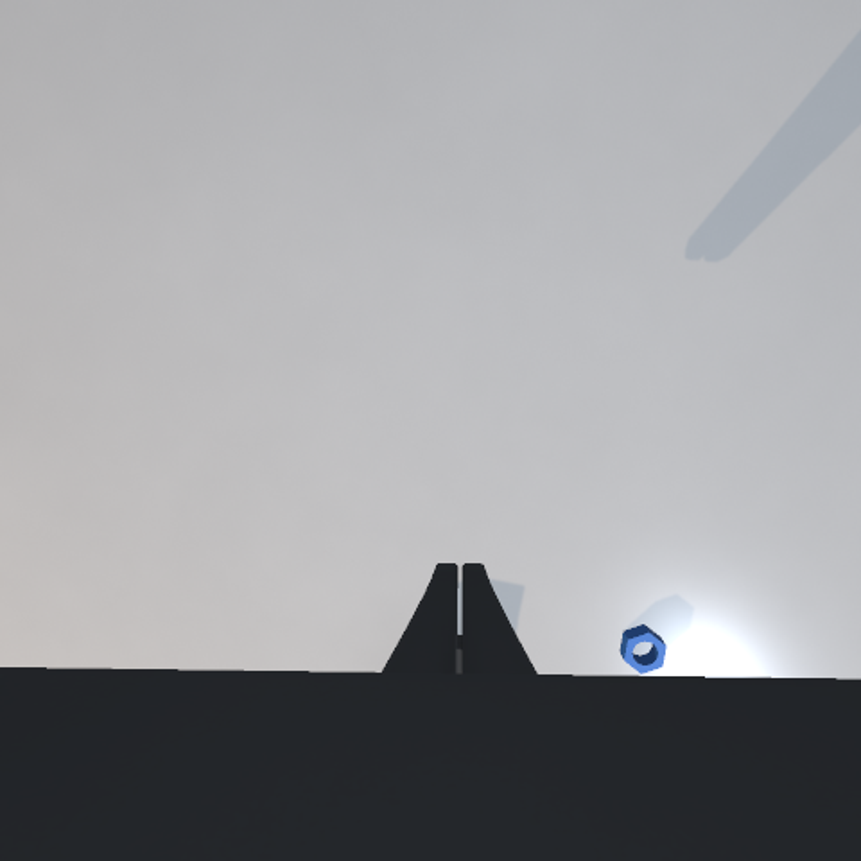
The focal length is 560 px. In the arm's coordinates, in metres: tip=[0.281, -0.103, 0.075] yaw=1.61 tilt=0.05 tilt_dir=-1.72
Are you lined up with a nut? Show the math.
Nut: pixel (648, 659)
Where the gripper would land: (467, 521)
Offset right in the image ≈ 0.061 m
Offset up in the image ≈ -0.045 m
Image right, in the arm's axes = (cos(yaw), sin(yaw)) = (cos(1.61), sin(1.61)) = (-0.039, 0.999)
Image up, in the arm's axes = (-sin(yaw), cos(yaw)) = (-0.999, -0.039)
Move = offset right × image right + offset up × image up = 0.061 × (-0.039, 0.999) + (-0.045) × (-0.999, -0.039) = (0.043, 0.063) m
New position = tip + move = (0.281, -0.103) + (0.043, 0.063) = (0.324, -0.040) m
Distance to move = √(0.043² + 0.063²) = 0.076 m
Lined up (within 0.02 m)? 0.076 ≥ 0.02, so no
